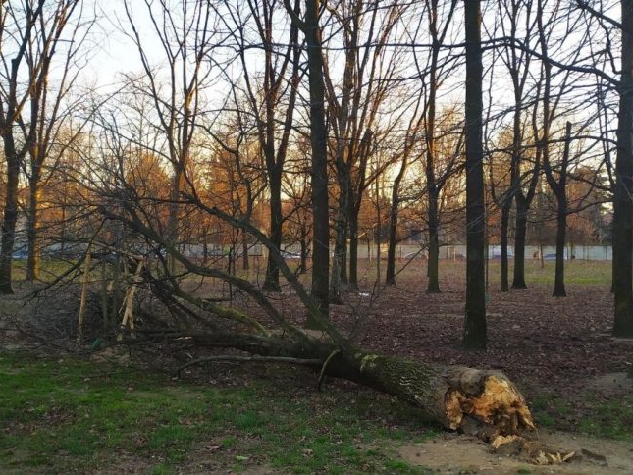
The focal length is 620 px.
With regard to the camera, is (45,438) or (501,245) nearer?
(45,438)

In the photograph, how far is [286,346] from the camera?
26.7 ft

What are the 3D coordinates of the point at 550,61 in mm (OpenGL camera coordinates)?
(2756, 2082, -7424)

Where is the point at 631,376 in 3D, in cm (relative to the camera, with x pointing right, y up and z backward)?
(404, -178, -810)

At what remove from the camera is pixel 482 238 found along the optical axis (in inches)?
409

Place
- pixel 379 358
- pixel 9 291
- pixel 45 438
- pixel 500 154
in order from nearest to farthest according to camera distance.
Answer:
1. pixel 45 438
2. pixel 379 358
3. pixel 500 154
4. pixel 9 291

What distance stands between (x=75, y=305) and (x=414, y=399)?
21.6ft

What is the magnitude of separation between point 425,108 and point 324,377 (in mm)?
10576

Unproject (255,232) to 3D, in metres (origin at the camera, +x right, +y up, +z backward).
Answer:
(-0.85, 0.08, -8.62)

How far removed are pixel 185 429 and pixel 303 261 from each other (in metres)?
4.94

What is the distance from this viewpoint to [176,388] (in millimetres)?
7793

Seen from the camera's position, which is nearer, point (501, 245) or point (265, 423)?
point (265, 423)

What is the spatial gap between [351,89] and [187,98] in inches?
376

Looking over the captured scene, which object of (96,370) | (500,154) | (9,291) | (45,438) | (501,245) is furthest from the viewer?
(501,245)

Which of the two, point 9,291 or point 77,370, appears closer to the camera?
point 77,370

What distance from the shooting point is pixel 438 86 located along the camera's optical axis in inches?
406

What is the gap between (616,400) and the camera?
717 centimetres

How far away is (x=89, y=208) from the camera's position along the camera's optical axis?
1000 cm

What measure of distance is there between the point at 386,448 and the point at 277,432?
1108mm

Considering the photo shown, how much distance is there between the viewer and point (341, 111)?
16941 mm

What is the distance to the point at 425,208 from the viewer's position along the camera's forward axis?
18.2 m

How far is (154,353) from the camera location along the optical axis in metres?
8.98

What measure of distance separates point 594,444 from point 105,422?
4.64 m
